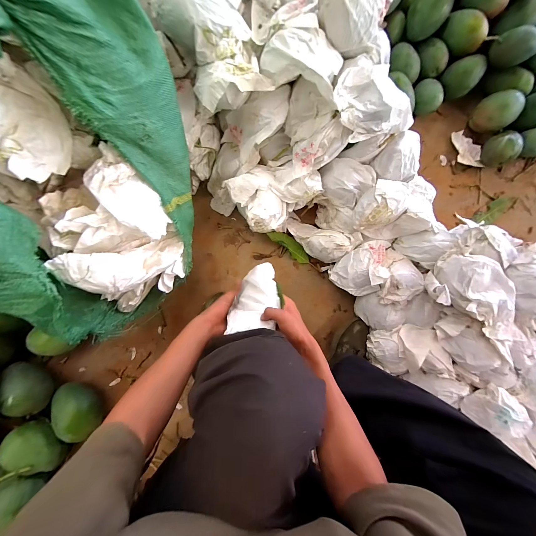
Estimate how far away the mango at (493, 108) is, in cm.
77.0
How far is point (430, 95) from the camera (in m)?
0.72
